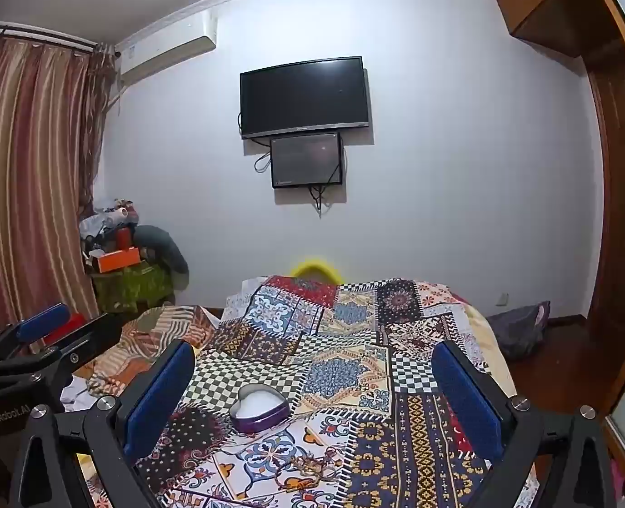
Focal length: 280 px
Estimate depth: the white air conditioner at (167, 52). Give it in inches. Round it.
55 inches
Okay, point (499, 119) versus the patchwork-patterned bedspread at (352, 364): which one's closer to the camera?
the patchwork-patterned bedspread at (352, 364)
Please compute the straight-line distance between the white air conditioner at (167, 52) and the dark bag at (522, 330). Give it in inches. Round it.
112 inches
